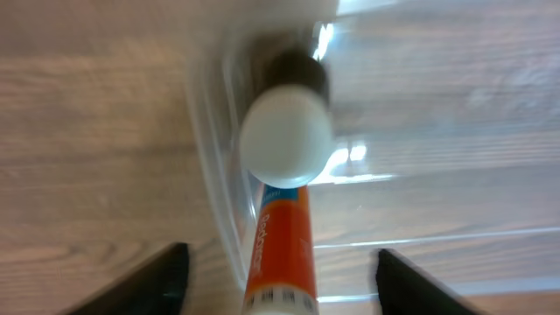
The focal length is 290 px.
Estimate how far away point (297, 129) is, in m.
0.082
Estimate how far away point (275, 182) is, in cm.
8.9
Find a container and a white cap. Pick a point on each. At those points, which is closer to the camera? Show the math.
Container: at (434, 188), depth ≈ 22.1 cm
White cap: at (286, 129), depth ≈ 8.2 cm
Comparison: 8.2 < 22.1
Closer to the camera: white cap
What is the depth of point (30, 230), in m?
0.247
